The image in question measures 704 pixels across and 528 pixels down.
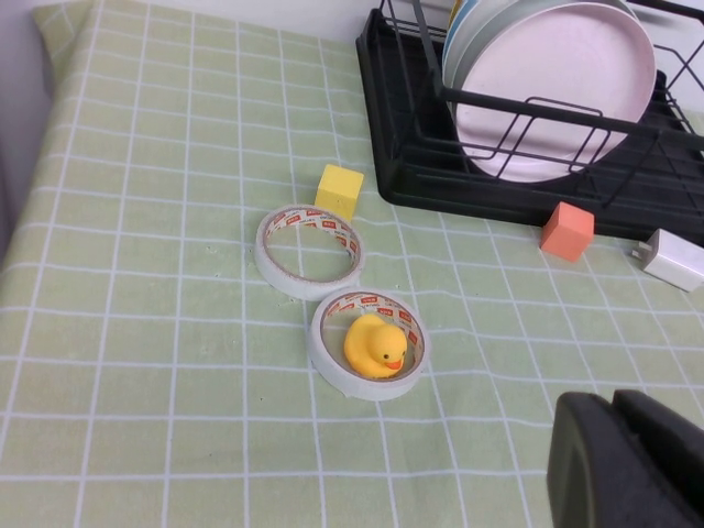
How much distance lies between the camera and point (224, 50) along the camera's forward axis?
2.414 feet

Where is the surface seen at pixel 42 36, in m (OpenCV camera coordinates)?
(-0.355, -0.275, 0.778)

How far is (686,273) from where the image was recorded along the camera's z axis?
2.119 feet

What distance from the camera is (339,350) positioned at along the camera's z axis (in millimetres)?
505

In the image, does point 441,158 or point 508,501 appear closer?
point 508,501

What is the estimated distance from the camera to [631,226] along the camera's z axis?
677 millimetres

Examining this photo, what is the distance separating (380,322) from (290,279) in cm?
8.0

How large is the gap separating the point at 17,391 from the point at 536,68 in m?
0.513

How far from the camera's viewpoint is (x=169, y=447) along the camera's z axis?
42.7 centimetres

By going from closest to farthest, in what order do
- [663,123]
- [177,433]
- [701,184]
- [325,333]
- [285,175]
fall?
[177,433]
[325,333]
[285,175]
[701,184]
[663,123]

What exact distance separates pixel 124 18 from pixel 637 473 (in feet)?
2.507

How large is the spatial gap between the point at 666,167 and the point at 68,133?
64.0 centimetres

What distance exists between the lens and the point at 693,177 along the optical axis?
77.5 centimetres

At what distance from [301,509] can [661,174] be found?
1.886 ft

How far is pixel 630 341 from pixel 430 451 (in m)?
0.238

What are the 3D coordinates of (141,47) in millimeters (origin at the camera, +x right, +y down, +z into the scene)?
(-216, -236, 700)

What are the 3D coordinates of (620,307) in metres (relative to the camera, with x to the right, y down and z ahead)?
(0.253, 0.032, 0.620)

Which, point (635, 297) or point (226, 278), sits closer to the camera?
point (226, 278)

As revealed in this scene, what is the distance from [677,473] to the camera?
88 mm

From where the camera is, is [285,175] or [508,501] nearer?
[508,501]

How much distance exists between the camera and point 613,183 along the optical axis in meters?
0.712

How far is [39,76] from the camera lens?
845mm

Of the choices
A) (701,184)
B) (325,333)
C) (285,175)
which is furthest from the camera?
(701,184)
